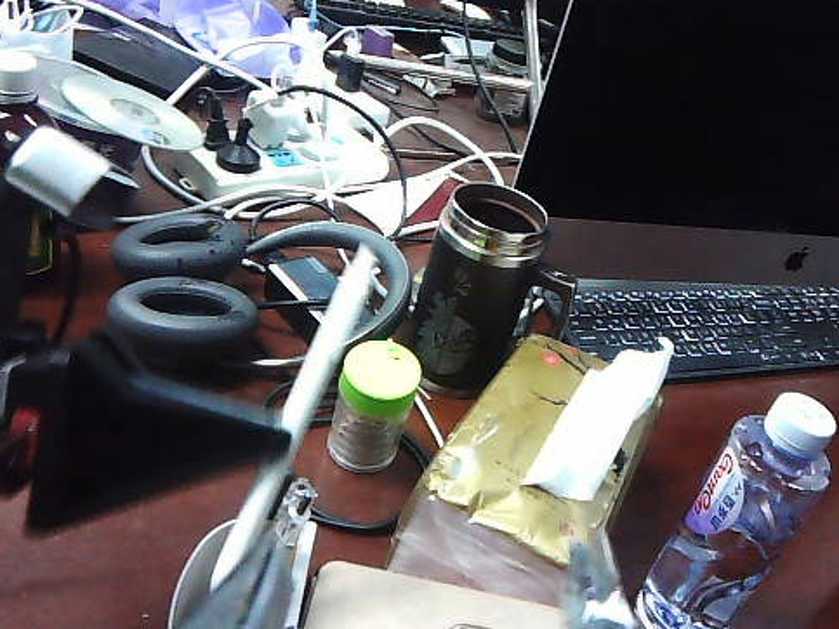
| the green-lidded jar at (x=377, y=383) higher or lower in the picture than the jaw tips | higher |
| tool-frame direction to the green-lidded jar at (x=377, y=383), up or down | down |
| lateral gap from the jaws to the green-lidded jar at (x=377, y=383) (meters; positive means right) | -0.072 |
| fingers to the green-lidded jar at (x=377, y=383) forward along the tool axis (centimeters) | 32.1 |
